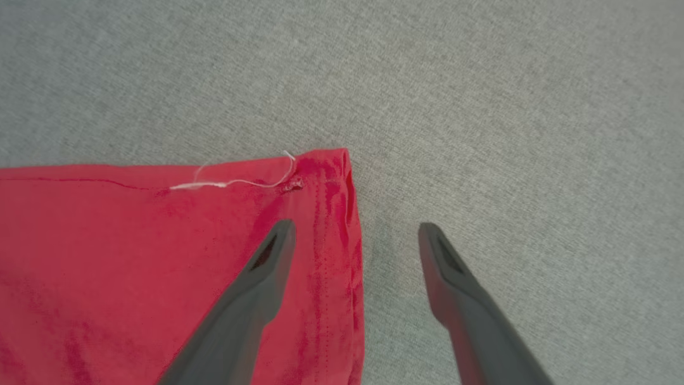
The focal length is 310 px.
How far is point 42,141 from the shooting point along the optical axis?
0.500 ft

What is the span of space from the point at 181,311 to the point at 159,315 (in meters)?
0.011

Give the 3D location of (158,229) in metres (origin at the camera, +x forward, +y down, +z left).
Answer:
(0.153, 0.018, 0.091)

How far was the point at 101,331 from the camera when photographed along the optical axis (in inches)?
5.88

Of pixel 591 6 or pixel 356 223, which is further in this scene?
pixel 591 6

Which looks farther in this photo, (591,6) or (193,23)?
(591,6)

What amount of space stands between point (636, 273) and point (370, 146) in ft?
0.559

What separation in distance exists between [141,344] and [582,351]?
0.237 meters

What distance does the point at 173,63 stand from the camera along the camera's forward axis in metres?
0.155

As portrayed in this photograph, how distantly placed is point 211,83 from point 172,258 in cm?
8.9

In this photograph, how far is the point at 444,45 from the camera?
6.53 inches

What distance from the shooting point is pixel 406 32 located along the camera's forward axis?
164mm

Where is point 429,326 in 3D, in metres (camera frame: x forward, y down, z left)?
(0.163, 0.071, -0.046)

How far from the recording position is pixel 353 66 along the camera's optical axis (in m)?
0.161

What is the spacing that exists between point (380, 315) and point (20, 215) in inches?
7.43

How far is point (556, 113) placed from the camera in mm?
170

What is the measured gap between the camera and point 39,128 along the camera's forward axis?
15.2cm

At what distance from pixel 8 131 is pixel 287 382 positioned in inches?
7.48

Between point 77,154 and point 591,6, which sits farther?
point 591,6

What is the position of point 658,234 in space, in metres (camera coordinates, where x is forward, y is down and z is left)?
(0.173, 0.024, -0.185)

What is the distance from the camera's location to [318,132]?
0.159 meters
